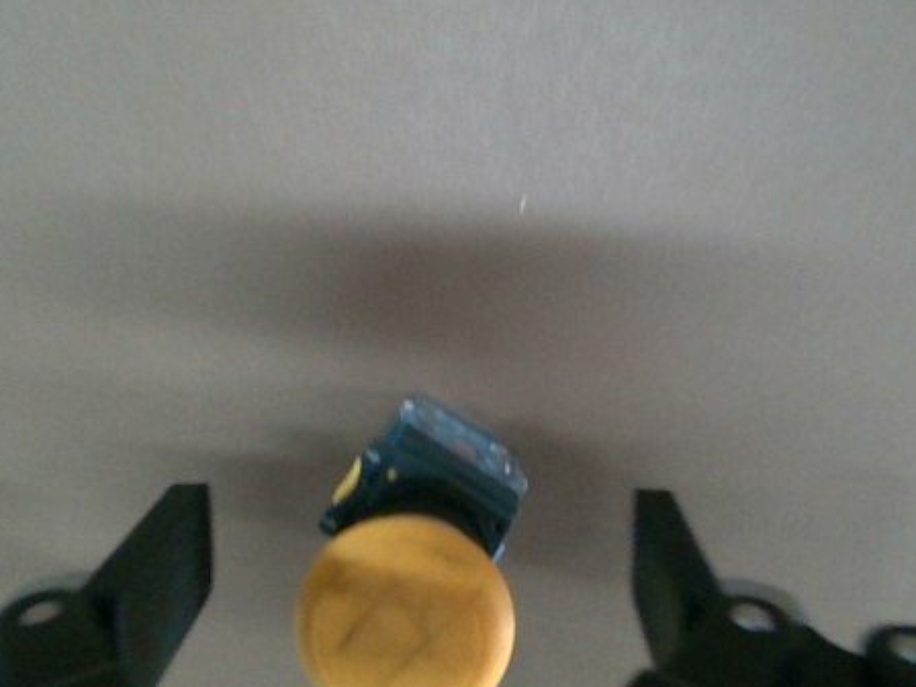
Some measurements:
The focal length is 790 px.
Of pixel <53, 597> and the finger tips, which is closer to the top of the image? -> The finger tips are nearer the top of the image than pixel <53, 597>.
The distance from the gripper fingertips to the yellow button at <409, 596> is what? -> The yellow button at <409, 596> is 33 millimetres away.
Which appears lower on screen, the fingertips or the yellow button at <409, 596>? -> The yellow button at <409, 596> is lower in the photo.
